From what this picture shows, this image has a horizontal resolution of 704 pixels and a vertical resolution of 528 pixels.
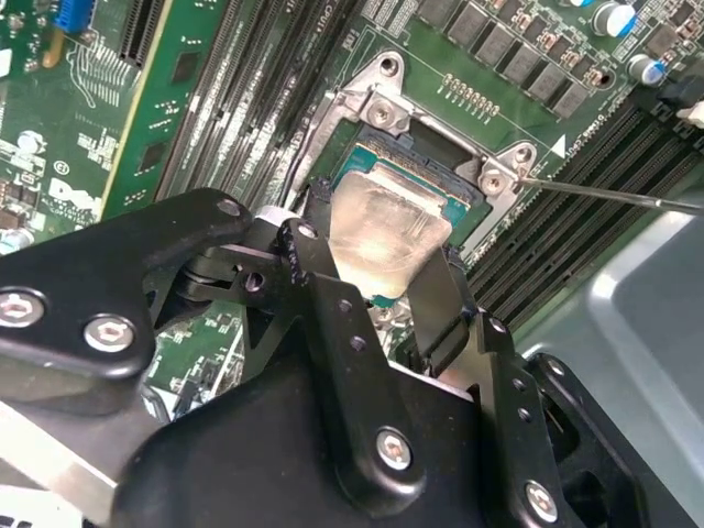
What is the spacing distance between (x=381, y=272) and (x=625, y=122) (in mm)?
94

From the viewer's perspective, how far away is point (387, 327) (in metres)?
0.195

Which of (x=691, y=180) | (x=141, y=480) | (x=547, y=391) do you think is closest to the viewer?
(x=141, y=480)

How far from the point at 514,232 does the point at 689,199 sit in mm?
64

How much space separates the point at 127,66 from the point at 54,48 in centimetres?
1.9

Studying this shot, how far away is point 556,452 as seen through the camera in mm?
100

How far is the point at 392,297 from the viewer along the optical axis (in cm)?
16.2

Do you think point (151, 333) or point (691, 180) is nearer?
point (151, 333)

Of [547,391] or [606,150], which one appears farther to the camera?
[606,150]

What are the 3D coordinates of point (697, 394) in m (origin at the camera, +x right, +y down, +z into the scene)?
(0.107, 0.041, 0.133)

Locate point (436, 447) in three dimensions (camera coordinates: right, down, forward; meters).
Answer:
(0.015, 0.032, 0.075)

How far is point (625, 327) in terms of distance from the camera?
0.535ft

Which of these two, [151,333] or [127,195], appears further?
[127,195]

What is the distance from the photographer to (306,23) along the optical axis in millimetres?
127

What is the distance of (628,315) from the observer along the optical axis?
16.4 cm

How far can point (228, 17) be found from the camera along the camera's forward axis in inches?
4.95

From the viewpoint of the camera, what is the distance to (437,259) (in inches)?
5.86

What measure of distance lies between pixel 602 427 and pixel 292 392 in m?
0.074

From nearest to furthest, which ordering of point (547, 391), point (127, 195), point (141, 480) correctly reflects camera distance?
point (141, 480) → point (547, 391) → point (127, 195)

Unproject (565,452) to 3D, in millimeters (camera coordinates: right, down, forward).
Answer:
(49, 43, 98)

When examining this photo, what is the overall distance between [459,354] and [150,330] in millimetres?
80

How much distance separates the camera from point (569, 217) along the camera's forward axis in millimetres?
163
